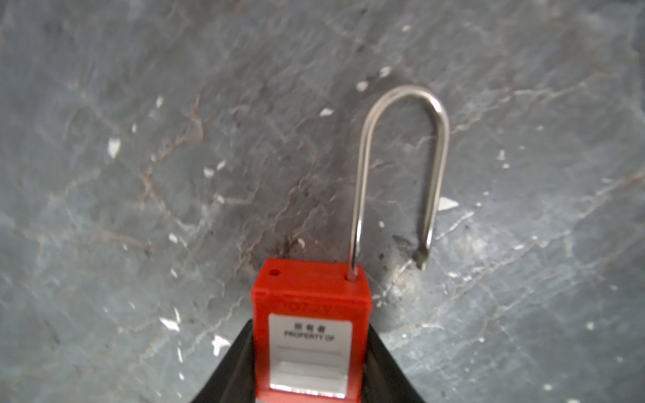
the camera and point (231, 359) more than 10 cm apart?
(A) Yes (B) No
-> (B) No
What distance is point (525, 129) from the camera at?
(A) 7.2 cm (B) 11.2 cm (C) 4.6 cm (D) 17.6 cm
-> (A) 7.2 cm
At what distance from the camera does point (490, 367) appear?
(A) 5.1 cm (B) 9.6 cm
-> (B) 9.6 cm
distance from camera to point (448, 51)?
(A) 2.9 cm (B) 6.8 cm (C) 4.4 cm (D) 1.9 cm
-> (B) 6.8 cm
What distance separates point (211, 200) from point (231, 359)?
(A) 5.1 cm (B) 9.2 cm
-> (A) 5.1 cm
